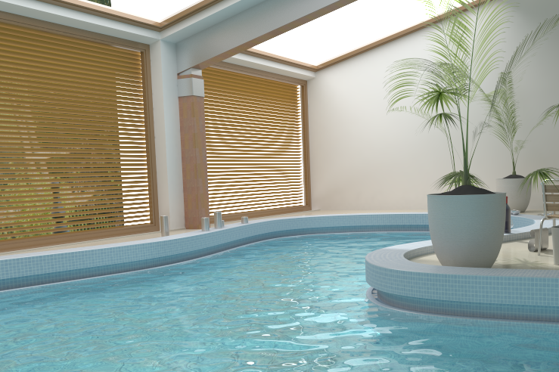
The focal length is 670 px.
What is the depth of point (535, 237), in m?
6.815
